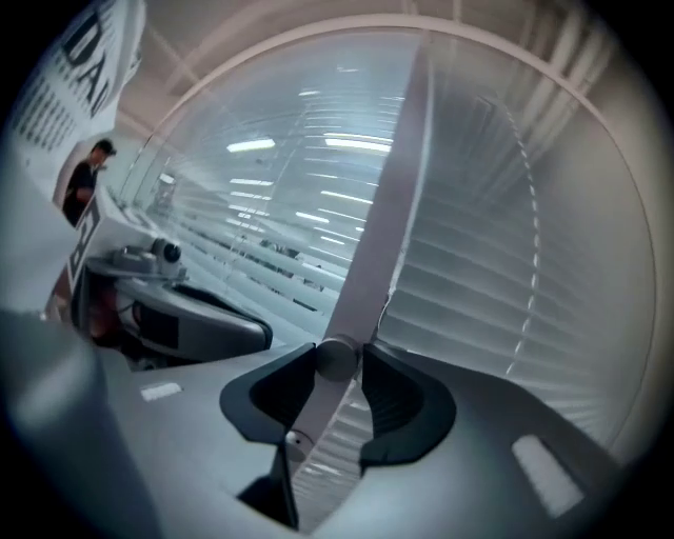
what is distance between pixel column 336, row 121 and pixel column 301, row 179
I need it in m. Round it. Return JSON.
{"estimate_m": 0.12}
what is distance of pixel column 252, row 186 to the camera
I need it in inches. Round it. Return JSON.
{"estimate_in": 8}
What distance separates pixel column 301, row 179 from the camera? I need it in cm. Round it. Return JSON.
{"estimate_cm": 19}
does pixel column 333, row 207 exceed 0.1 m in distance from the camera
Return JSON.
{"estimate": true}
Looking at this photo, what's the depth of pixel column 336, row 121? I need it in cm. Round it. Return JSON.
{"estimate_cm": 19}
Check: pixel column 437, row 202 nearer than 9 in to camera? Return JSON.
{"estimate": true}
